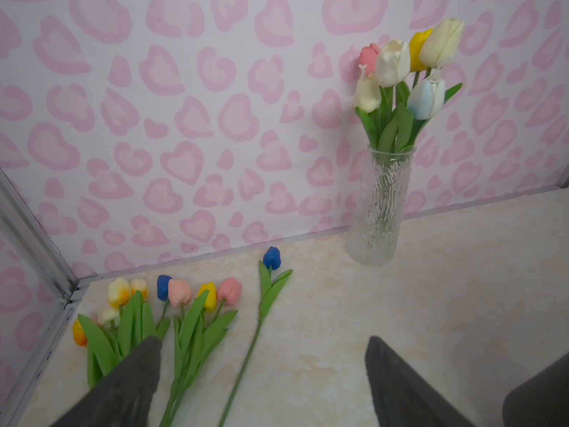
(1) Gripper needs to go left or right to reach the vase? Use a full sentence.
Solution: In this image, the vase sits on the gripper's right.
(2) For alignment with the thin green stem near <249, 353>, what lateral step should the arm take? Use a full sentence.
Solution: Measured sideways from the fingers, the position of the thin green stem near <249, 353> is 1.3 centimetres left.
(3) Estimate how much forward motion is left before the fingertips draw level with the vase. Use a full sentence.
Solution: The vase lies ahead of the gripper tips, along the gripper axis, by 28.7 centimetres.
(4) Along the line the hand is pointing, how far ahead of the fingertips does the thin green stem near <249, 353> lie? Use a full sentence.
Solution: In the gripper's forward direction, the gap from the tips to the thin green stem near <249, 353> measures 15.6 centimetres.
